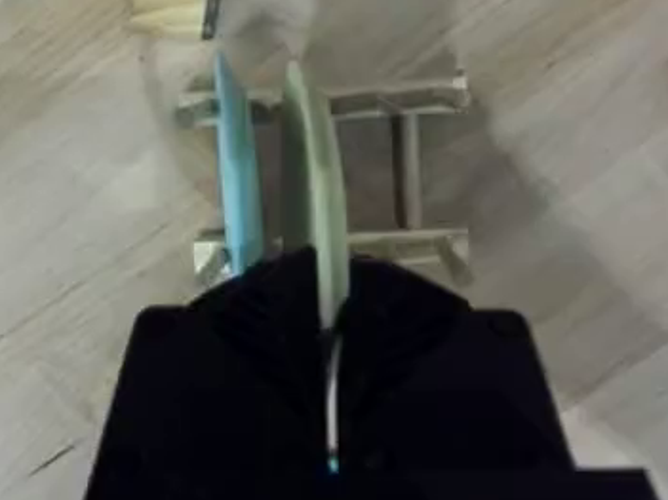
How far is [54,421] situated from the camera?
0.355m

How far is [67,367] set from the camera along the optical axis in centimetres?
34.8

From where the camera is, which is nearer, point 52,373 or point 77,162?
point 77,162

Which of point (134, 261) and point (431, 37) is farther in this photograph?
point (134, 261)

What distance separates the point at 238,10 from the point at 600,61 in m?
0.165

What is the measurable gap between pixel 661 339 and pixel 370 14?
0.696ft

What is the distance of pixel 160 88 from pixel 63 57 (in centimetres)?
4.6

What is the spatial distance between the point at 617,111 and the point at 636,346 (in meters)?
0.117

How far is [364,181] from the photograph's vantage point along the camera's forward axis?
325 millimetres

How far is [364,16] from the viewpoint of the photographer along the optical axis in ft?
1.008

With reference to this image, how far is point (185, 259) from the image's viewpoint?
334 mm

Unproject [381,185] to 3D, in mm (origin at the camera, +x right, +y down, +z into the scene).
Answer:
(22, -30, 326)

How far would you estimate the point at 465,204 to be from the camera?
12.95 inches

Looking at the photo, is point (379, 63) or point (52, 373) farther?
point (52, 373)

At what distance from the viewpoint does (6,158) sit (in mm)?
321

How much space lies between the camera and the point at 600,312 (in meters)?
0.343

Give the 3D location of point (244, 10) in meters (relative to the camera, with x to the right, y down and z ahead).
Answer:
(-0.040, -0.107, 0.306)
